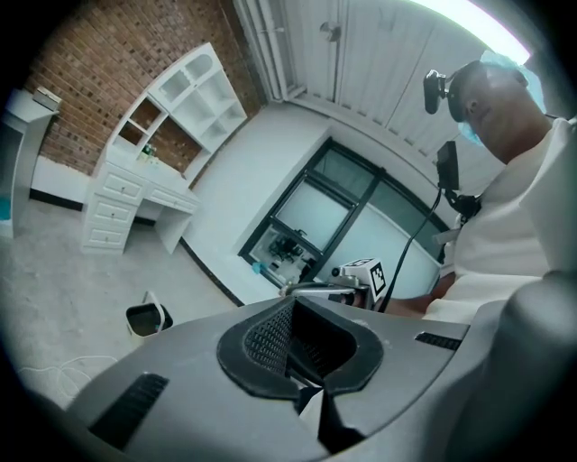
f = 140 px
How much distance lies between the spot at pixel (x=390, y=173) and the spot at pixel (x=275, y=259), point to point? (in cm) Use a full sentence.
The real-world distance between the spot at pixel (x=390, y=173) and the spot at pixel (x=275, y=259) is approximately 206 cm.

the depth at the spot at pixel (x=304, y=122)? (in cm) Use a full sentence.
In camera coordinates, the spot at pixel (x=304, y=122) has a depth of 162 cm.

Distance of the spot at pixel (x=310, y=252) relative to the spot at pixel (x=304, y=122)? (in cm) Use a full sentence.
The vector from the spot at pixel (x=304, y=122) to the spot at pixel (x=310, y=252) has a length of 180 cm.

